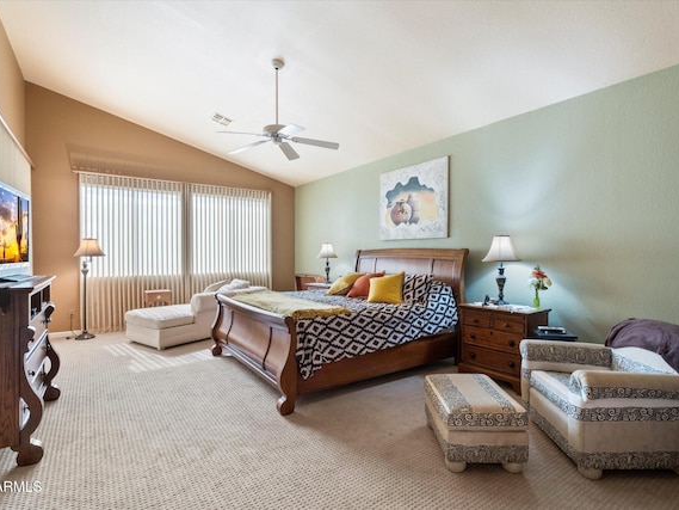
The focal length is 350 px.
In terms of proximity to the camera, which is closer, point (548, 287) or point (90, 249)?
point (548, 287)

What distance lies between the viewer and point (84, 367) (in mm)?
3872

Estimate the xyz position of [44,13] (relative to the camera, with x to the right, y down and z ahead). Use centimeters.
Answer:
(-300, -245, 354)

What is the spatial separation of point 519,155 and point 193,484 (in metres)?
4.00

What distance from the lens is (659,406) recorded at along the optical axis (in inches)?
78.0

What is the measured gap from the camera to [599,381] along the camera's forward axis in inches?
78.3

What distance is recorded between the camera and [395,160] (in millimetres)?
5239

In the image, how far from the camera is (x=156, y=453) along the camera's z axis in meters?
2.21

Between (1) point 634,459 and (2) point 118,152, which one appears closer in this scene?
(1) point 634,459

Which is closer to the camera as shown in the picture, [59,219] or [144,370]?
[144,370]

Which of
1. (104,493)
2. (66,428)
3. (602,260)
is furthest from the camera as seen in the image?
(602,260)

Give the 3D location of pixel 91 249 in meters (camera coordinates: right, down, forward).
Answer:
(-3.63, -0.09, 5.10)

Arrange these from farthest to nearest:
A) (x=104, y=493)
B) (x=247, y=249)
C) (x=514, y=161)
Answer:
1. (x=247, y=249)
2. (x=514, y=161)
3. (x=104, y=493)

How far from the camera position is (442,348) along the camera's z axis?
3.88m

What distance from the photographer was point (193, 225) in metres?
6.46

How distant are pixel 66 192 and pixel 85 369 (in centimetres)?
312

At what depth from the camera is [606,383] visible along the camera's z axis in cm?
199

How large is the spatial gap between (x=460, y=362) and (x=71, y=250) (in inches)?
232

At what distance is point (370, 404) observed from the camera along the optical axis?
295 cm

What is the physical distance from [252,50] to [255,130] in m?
1.86

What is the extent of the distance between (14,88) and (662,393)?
705cm

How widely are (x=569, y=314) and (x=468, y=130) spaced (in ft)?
7.66

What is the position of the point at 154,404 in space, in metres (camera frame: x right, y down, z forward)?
(-1.56, 1.26, 2.94)
